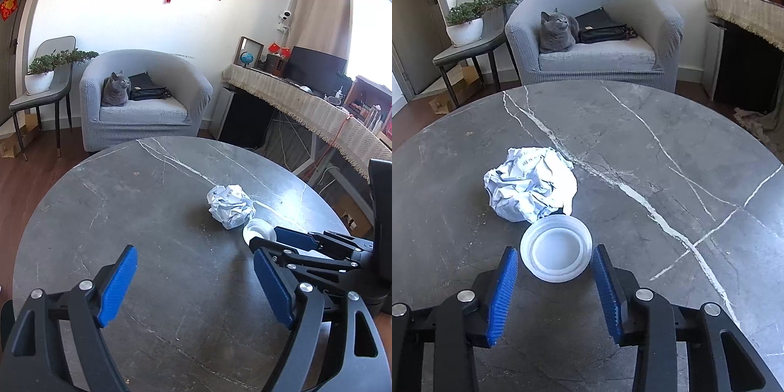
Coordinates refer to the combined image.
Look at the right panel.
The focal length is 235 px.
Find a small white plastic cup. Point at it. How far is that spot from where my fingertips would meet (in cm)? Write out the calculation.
Where the fingertips would meet: pixel (556, 254), depth ~ 12.9 cm
Small white plastic cup: pixel (555, 249), depth ~ 12.8 cm
Forward = object depth - fingertip depth = 12.8 - 12.9 = -0.1 cm
Right of the fingertips ~ 0.0 cm
Down from the fingertips ~ -0.3 cm
Straight-line distance = sqrt(forward**2 + right**2 + down**2) = sqrt((-0.1)**2 + 0.0**2 + (-0.3)**2) = 0.3 cm
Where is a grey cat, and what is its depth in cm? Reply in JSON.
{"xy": [557, 32], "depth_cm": 75.3}
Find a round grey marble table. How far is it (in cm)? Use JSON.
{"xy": [689, 146], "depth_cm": 17.5}
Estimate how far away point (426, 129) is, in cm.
27.0
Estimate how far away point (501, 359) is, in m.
0.098
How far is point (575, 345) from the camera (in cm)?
10.0
